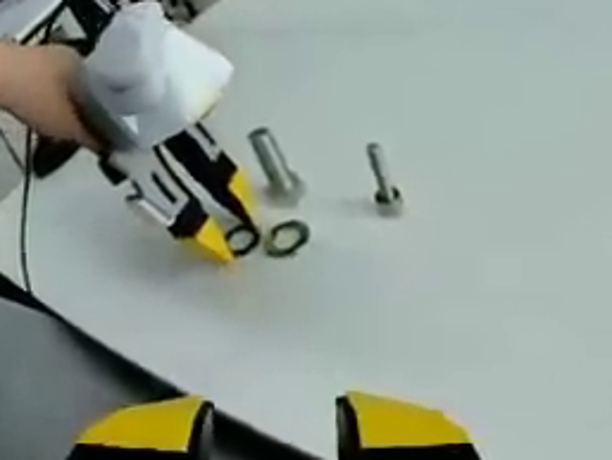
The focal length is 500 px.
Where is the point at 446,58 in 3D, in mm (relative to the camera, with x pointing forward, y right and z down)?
(491, 150, -175)

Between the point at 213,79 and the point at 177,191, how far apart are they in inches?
3.68

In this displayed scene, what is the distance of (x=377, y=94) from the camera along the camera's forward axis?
0.484m

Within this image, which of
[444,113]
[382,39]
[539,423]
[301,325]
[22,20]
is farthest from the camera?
[22,20]

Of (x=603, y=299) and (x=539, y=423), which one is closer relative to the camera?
(x=539, y=423)

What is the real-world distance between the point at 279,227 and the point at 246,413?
0.156 metres

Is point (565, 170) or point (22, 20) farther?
point (22, 20)

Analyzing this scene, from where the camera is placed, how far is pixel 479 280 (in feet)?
1.004

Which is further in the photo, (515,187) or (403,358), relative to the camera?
(515,187)

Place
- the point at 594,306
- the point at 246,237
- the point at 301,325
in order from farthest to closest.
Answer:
the point at 246,237 > the point at 301,325 > the point at 594,306

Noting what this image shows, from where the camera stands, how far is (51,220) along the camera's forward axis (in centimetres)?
52.7

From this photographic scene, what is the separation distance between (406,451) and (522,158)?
1.066 feet

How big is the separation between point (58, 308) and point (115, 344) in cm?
9.3

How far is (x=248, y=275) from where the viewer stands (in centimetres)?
37.4

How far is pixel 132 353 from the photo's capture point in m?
0.353

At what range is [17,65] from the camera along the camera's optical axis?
0.878 ft

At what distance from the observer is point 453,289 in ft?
1.012

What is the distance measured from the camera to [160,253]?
0.423 meters

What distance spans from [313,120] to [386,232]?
0.177 meters

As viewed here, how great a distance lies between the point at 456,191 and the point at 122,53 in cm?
25.0

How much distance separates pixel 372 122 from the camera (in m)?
0.453

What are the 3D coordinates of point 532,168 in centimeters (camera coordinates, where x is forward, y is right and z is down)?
(35.2, 17.2, -4.3)

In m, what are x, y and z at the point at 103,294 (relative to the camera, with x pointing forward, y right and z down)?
(0.410, -0.174, 0.059)
